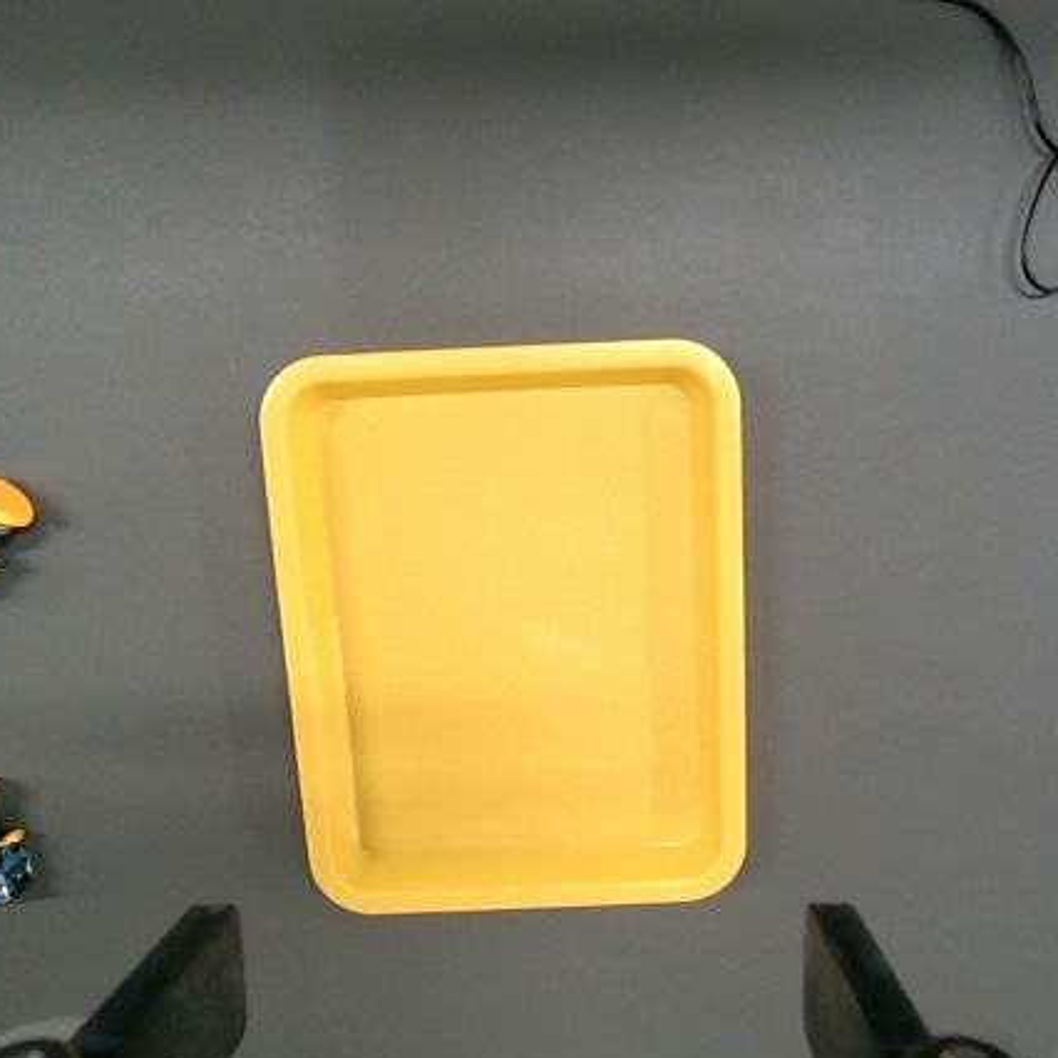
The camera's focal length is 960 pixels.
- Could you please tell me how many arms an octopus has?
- Eight arms
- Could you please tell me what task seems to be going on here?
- Possibly a robotic pick-and-place task
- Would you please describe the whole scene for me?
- A rectangular yellow tray with rounded corners lies on a plain dark grey surface, seen from above. A thin black cable curls in at the upper right, and small orange and blue objects are partly visible at the left edge. Two dark gripper fingers reach in from the bottom corners.
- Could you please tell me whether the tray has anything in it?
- The tray is empty.
- Judging by the image, how wide do you think the yellow tray seen at 505,624 is in centimetres?
- Around 26.7 centimeters.
